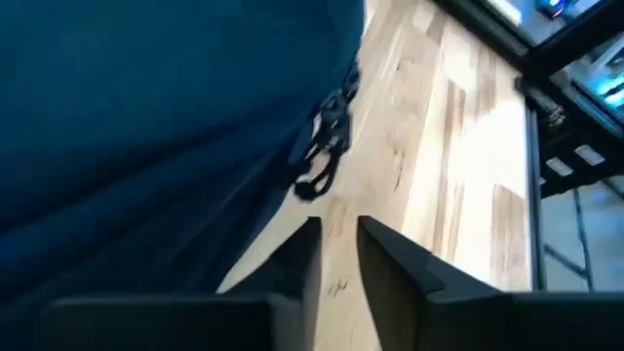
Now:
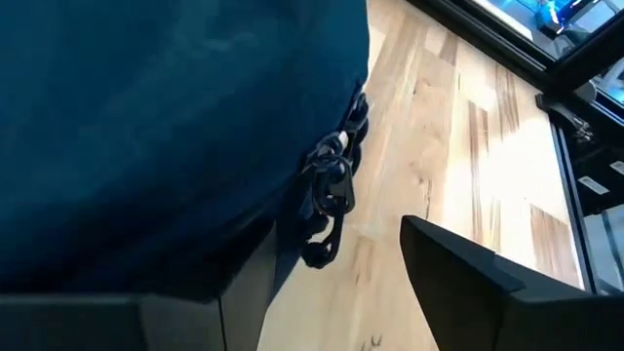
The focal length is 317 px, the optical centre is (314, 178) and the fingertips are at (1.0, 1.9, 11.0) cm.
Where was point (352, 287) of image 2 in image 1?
[325, 239]
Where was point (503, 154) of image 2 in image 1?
[475, 135]
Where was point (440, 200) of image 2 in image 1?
[411, 171]
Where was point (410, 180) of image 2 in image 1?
[386, 151]
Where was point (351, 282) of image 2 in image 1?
[324, 235]
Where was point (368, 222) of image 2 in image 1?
[343, 186]
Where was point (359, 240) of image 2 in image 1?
[334, 200]
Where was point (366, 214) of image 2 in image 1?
[342, 179]
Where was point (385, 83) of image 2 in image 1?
[371, 59]
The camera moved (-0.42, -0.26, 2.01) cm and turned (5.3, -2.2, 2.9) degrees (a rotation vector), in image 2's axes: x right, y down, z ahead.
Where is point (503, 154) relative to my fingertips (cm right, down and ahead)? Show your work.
Same point in image 1: (475, 135)
Lens distortion: small
Without the rotation = (475, 135) rotated by (-5.3, 2.2, -2.9) degrees = (487, 156)
Shift in x = 487 − 503 = -16 px
Pixels from centre = 487 − 314 = 173 px
Depth = (focal length × move right − pixels from centre × move ahead) / shift = (317 × (-0.42) − 173 × 2.01) / (-16) = (-133.14 − 347.73) / (-16) = -480.87 / (-16) = 30.1 cm
Right of the camera ≈ 18.2 cm
Down from the camera ≈ -2.3 cm
From the fingertips = (right, down, depth) − fingertips = (18.2, -2.3, 30.1) − (1.0, 1.9, 11.0) = (17.2, -4.2, 19.1) cm
Between the fingers? no
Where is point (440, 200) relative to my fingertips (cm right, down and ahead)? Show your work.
Same point in image 1: (411, 171)
Lens distortion: small
Without the rotation = (411, 171) rotated by (-5.3, 2.2, -2.9) degrees = (425, 195)
Shift in x = 425 − 440 = -15 px
Pixels from centre = 425 − 314 = 111 px
Depth = (focal length × move right − pixels from centre × move ahead) / shift = (317 × (-0.42) − 111 × 2.01) / (-15) = (-133.14 − 223.11) / (-15) = -356.25 / (-15) = 23.8 cm
Right of the camera = (x − centre x) × depth / focal length = (440 − 314) × 23.8 / 317 = 9.5 cm
Down from the camera = (y − centre y) × depth / focal length = (200 − 178) × 23.8 / 317 = 1.7 cm
From the fingertips = (right, down, depth) − fingertips = (9.5, 1.7, 23.8) − (1.0, 1.9, 11.0) = (8.5, -0.2, 12.8) cm
Between the fingers? no
